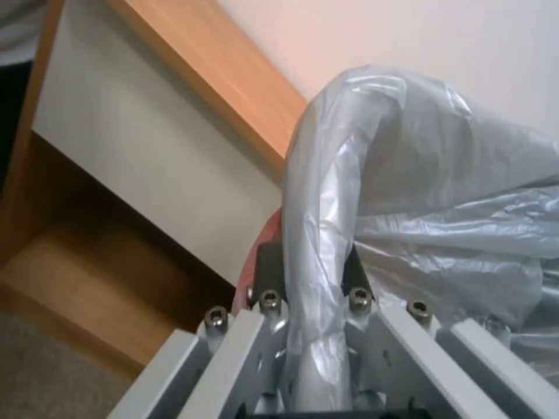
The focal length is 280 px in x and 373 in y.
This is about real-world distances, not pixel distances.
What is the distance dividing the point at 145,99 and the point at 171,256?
38.9cm

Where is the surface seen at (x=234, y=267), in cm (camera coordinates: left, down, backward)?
(6.3, 5.6, -39.1)

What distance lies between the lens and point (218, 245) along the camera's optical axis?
37.8cm

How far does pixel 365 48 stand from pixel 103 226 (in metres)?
0.594

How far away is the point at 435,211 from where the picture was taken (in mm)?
186

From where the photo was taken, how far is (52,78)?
11.65 inches

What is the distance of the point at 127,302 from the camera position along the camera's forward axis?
0.518 m

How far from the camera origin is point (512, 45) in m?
0.571

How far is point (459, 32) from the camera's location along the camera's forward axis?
565 millimetres

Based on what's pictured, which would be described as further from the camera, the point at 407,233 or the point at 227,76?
the point at 227,76

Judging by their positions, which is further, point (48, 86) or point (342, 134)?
point (48, 86)

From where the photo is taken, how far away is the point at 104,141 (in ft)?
1.057

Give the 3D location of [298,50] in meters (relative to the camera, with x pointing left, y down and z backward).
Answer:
(-0.038, -0.250, -0.583)

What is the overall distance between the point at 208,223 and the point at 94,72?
0.566 feet

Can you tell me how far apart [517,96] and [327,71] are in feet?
1.373

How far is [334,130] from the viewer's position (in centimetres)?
13.7

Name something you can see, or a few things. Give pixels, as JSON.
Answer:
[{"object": "film", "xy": [326, 233]}]
